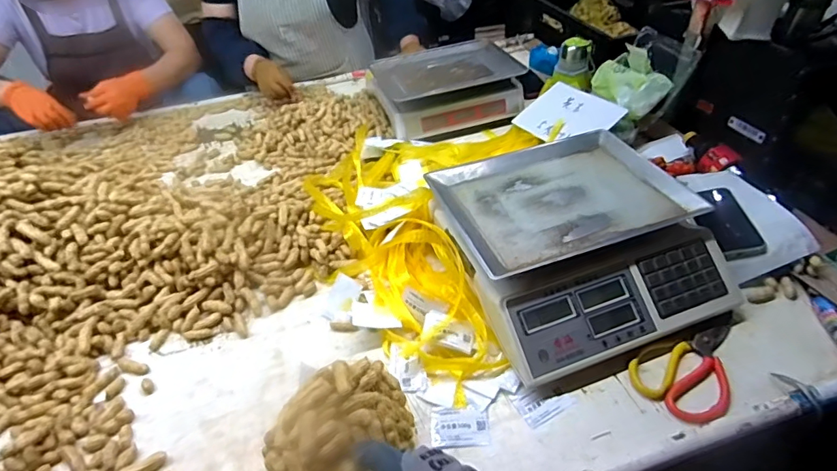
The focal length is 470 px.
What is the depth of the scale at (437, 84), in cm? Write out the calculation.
Edge pixels: (378, 100), (528, 68)
True size ≈ 38.2 cm
Size in the image = √((528 - 378)² + (100 - 68)²) = 153 px
Depth = focal length · true size / size in the image = 470 · 38.2 / 153 = 117.3 cm
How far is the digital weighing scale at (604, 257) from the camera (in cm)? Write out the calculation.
Edge pixels: (475, 294), (710, 203)
True size ≈ 38.3 cm
Size in the image = √((710 - 475)² + (294 - 203)²) = 252 px
Depth = focal length · true size / size in the image = 470 · 38.3 / 252 = 71.4 cm
